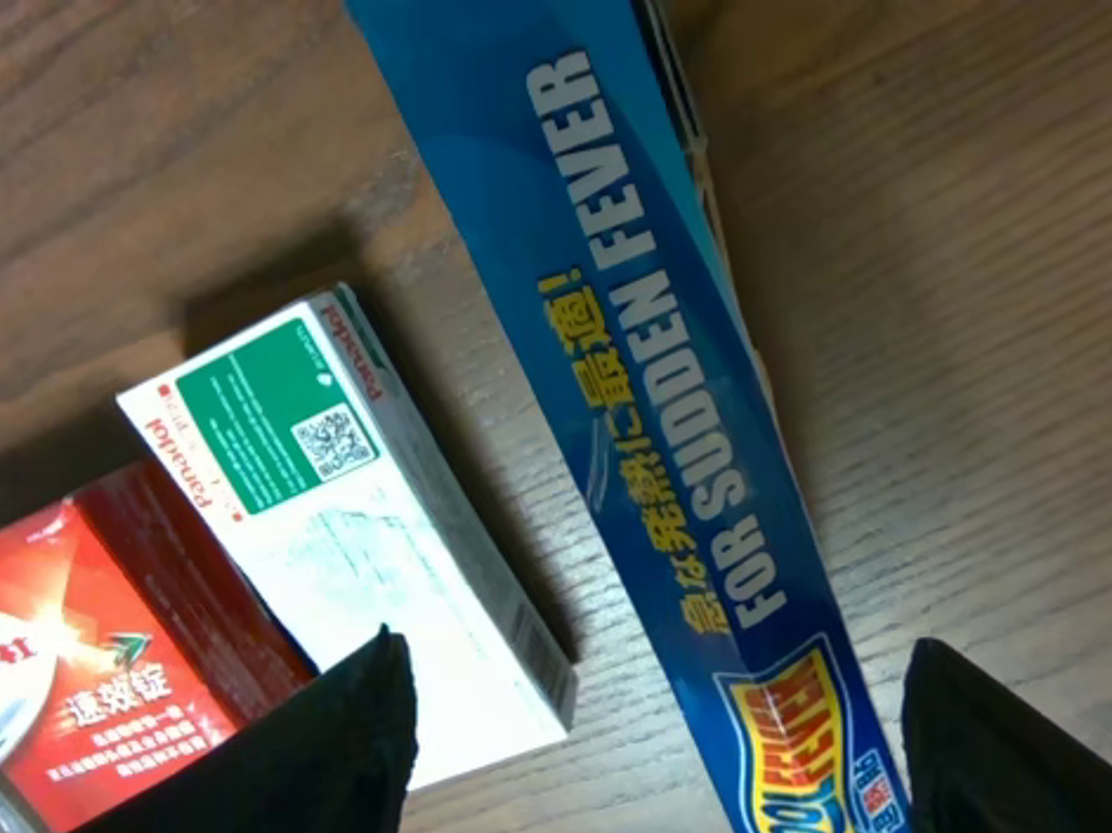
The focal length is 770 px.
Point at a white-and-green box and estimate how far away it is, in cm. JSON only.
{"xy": [279, 423], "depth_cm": 16.2}
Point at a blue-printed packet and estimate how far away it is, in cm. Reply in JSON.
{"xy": [537, 81], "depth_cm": 6.5}
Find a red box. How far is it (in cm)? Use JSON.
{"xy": [102, 650], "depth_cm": 17.6}
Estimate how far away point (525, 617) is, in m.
0.193
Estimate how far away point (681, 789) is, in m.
0.226
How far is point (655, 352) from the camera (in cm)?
7.2
